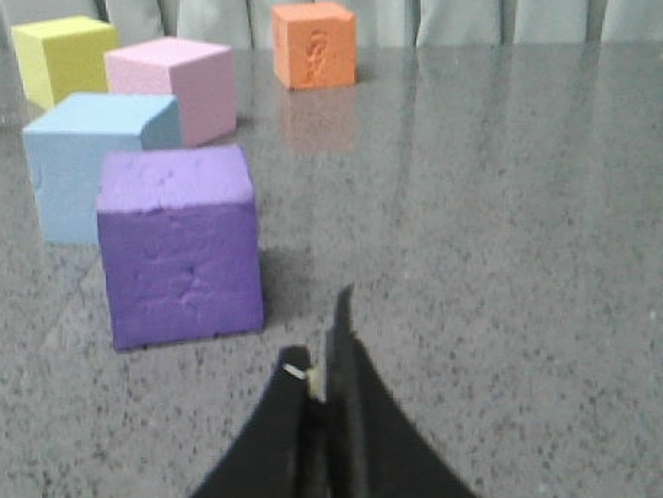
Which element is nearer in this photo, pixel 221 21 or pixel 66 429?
pixel 66 429

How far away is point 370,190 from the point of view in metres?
0.41

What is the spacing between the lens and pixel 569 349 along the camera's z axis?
0.920 ft

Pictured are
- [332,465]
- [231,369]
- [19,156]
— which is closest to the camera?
[332,465]

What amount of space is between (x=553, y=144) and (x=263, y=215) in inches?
8.29

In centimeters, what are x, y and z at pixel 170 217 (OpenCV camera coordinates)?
(-5.9, -1.2, 26.1)

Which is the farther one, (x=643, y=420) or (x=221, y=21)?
(x=221, y=21)

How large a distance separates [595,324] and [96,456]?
194 mm

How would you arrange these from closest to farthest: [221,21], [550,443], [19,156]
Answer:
[550,443], [19,156], [221,21]

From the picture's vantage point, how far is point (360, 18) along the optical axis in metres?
0.74

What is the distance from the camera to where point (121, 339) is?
27.8cm

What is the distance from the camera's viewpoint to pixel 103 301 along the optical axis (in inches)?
12.34

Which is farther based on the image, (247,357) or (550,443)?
(247,357)

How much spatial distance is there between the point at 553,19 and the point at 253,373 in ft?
1.97

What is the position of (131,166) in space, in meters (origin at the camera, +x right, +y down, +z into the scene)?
(-0.083, -0.034, 0.292)

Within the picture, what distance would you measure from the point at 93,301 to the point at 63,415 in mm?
74

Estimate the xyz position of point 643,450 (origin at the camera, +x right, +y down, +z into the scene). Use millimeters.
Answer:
(98, 63, 234)

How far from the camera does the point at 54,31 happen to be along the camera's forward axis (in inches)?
21.26

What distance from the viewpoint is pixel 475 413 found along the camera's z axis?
0.25 meters

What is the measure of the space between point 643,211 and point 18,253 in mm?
323

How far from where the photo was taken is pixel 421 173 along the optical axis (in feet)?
1.43

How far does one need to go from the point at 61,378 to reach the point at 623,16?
2.206 feet

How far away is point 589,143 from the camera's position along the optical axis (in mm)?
478
